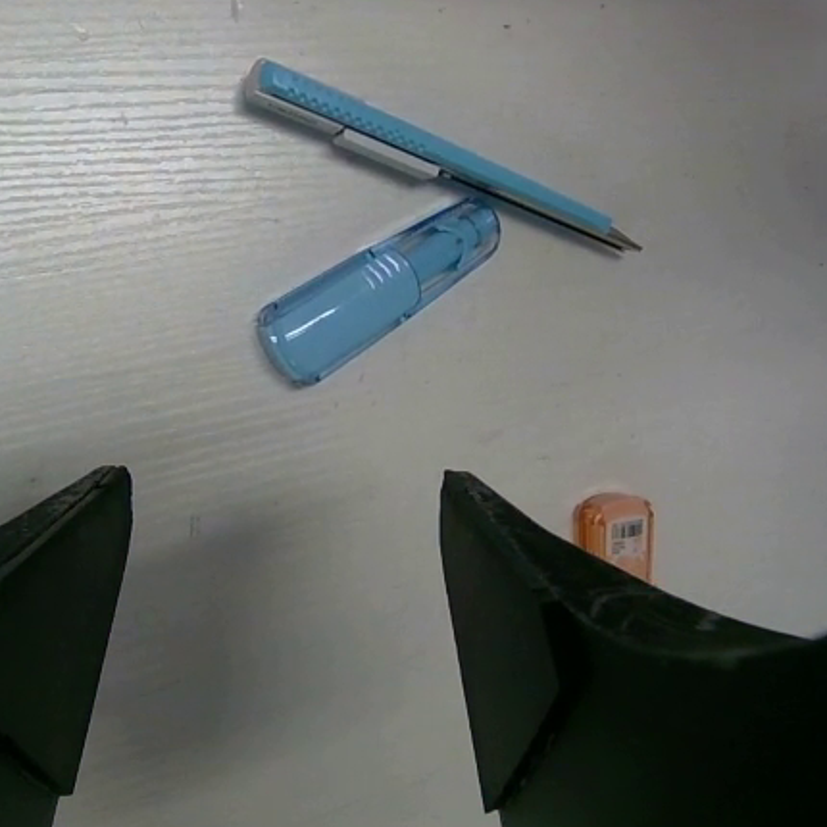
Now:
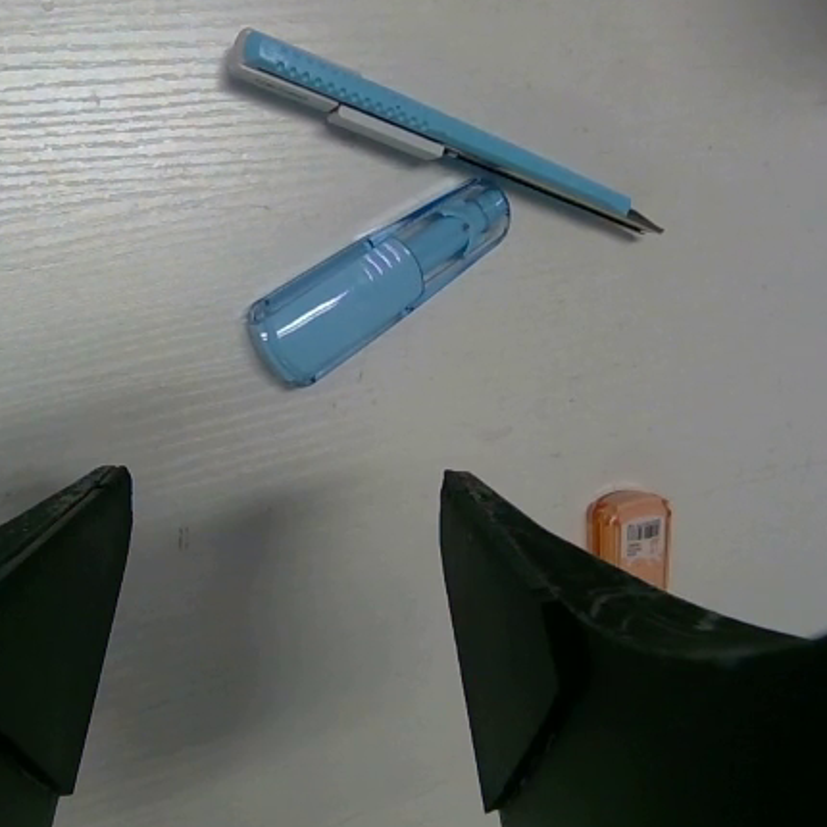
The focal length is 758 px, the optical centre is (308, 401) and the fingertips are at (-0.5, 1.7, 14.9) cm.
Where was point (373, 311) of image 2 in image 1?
[374, 317]
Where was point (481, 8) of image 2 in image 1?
[474, 44]
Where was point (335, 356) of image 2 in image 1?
[338, 358]
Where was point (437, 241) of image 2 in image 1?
[433, 253]
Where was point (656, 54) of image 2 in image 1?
[636, 88]
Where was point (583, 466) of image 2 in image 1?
[570, 468]
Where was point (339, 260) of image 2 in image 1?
[342, 269]
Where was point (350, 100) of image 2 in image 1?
[354, 124]
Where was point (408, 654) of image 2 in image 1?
[405, 649]
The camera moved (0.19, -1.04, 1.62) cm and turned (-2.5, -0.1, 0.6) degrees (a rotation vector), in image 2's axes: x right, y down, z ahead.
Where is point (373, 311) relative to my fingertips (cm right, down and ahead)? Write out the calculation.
In image 1: (374, 317)
Lens distortion: small
With the camera's turn undone = (374, 317) rotated by (2.5, 0.1, -0.6) degrees = (375, 283)
Shift in y = 283 - 311 = -28 px
Pixels from centre = 283 - 401 = -118 px
Depth = (focal length · move down - pixels from centre · move ahead) / shift = (758 · (-1.04) - (-118) · 1.62) / (-28) = (-788.32 - (-191.16)) / (-28) = -597.16 / (-28) = 21.3 cm
Right of the camera = (x - centre x) · depth / focal length = (373 - 308) · 21.3 / 758 = 1.8 cm
Down from the camera = (y - centre y) · depth / focal length = (311 - 401) · 21.3 / 758 = -2.5 cm
Offset = (right, down, depth) - fingertips = (1.8, -2.5, 21.3) - (-0.5, 1.7, 14.9) = (2.3, -4.2, 6.4) cm
Between the fingers? no
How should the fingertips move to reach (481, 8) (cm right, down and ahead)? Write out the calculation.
In image 1: (474, 44)
Lens distortion: small
With the camera's turn undone = (474, 44) rotated by (2.5, 0.1, -0.6) degrees = (475, 1)
Shift in y = 1 - 8 = -7 px, too small to triangulate
Depth by eye ≈ 21.9 cm
Right of the camera ≈ 5.1 cm
Down from the camera ≈ -11.5 cm
Offset = (right, down, depth) - fingertips = (5.1, -11.5, 21.9) - (-0.5, 1.7, 14.9) = (5.6, -13.2, 7.0) cm
Between the fingers? no
